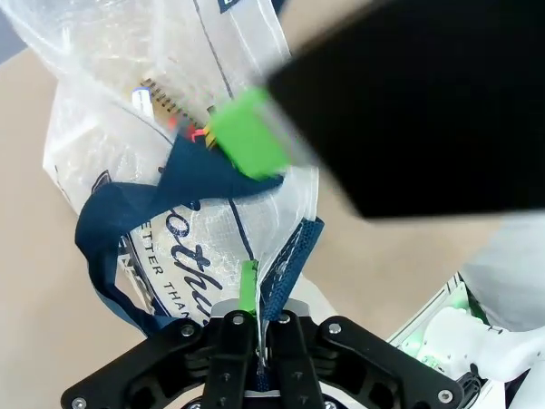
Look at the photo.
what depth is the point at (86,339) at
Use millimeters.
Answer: Approx. 322 millimeters
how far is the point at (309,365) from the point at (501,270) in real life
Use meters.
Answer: Approx. 1.583 meters
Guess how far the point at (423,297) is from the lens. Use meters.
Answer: Approx. 0.528 meters
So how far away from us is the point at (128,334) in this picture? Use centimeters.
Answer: Approx. 34.1 centimeters
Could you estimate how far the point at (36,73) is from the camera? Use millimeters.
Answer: Approx. 303 millimeters
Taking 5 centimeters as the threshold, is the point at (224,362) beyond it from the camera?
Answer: Yes
